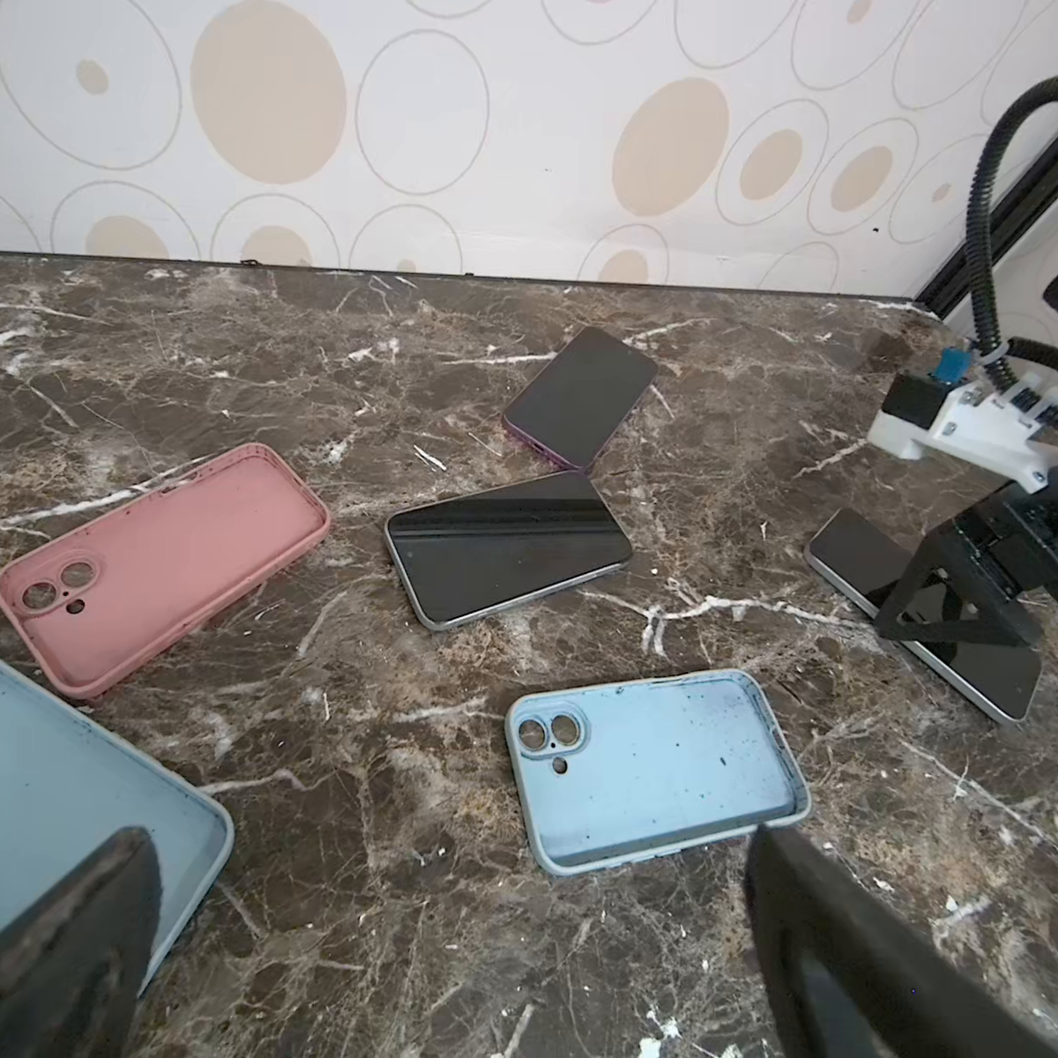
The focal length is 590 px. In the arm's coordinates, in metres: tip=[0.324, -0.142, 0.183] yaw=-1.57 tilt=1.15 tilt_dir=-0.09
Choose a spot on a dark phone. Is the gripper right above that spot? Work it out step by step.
Dark phone: pixel (570, 409)
Where the gripper would land: (358, 973)
Gap right in the image ~ 0.124 m
Gap up in the image ~ 0.311 m
Image right, in the arm's axes = (cos(yaw), sin(yaw)) = (cos(-1.57), sin(-1.57)) = (0.001, -1.000)
Image up, in the arm's axes = (-sin(yaw), cos(yaw)) = (1.000, 0.001)
Move = gap right * image right + gap up * image up = 0.124 * (0.001, -1.000) + 0.311 * (1.000, 0.001) = (0.311, -0.124) m
New position = tip + move = (0.324, -0.142) + (0.311, -0.124) = (0.635, -0.266) m
Length of the move = sqrt(0.311**2 + (-0.124)**2) = 0.335 m
Lined up (within 0.02 m)? 0.335 >= 0.02, so no
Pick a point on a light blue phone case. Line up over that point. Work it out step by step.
Light blue phone case: pixel (670, 769)
Where the gripper would land: (358, 973)
Gap right in the image ~ 0.148 m
Gap up in the image ~ 0.078 m
Image right, in the arm's axes = (cos(yaw), sin(yaw)) = (cos(-1.57), sin(-1.57)) = (0.001, -1.000)
Image up, in the arm's axes = (-sin(yaw), cos(yaw)) = (1.000, 0.001)
Move = gap right * image right + gap up * image up = 0.148 * (0.001, -1.000) + 0.078 * (1.000, 0.001) = (0.078, -0.148) m
New position = tip + move = (0.324, -0.142) + (0.078, -0.148) = (0.402, -0.290) m
Length of the move = sqrt(0.078**2 + (-0.148)**2) = 0.167 m
Lined up already (within 0.02 m)? 0.167 >= 0.02, so no
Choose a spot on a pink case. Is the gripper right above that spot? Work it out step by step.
Pink case: pixel (153, 567)
Where the gripper would land: (358, 973)
Gap right in the image ~ -0.117 m
Gap up in the image ~ 0.157 m
Image right, in the arm's axes = (cos(yaw), sin(yaw)) = (cos(-1.57), sin(-1.57)) = (0.001, -1.000)
Image up, in the arm's axes = (-sin(yaw), cos(yaw)) = (1.000, 0.001)
Move = gap right * image right + gap up * image up = -0.117 * (0.001, -1.000) + 0.157 * (1.000, 0.001) = (0.157, 0.117) m
New position = tip + move = (0.324, -0.142) + (0.157, 0.117) = (0.481, -0.025) m
Length of the move = sqrt(0.157**2 + 0.117**2) = 0.196 m
Lined up (within 0.02 m)? 0.196 >= 0.02, so no
